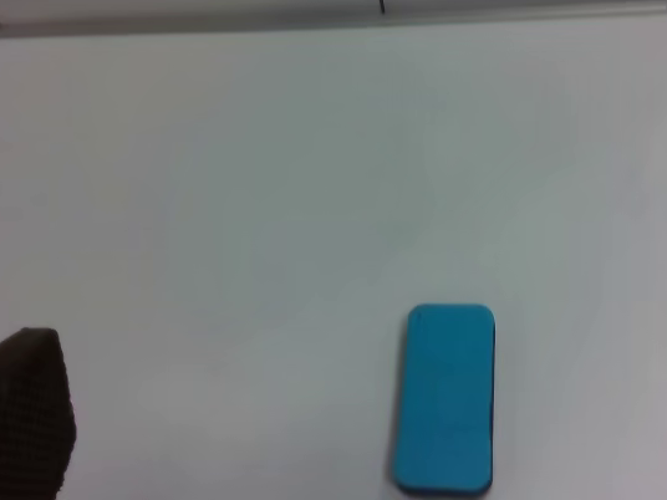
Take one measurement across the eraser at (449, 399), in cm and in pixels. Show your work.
True size ≈ 5.4 cm
Edge pixels: (397, 398), (493, 400)
Size in pixels = √((493 − 397)² + (400 − 398)²) = 96 px
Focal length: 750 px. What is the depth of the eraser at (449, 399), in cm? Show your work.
Depth = focal length × true size / size in pixels = 750 × 5.4 / 96 = 42.2 cm
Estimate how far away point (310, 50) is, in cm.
66.9
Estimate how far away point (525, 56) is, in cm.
62.3
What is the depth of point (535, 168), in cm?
54.7
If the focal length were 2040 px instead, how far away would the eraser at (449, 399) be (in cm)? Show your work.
Depth = focal length × true size / size in pixels = 2040 × 5.4 / 96 = 114.8 cm
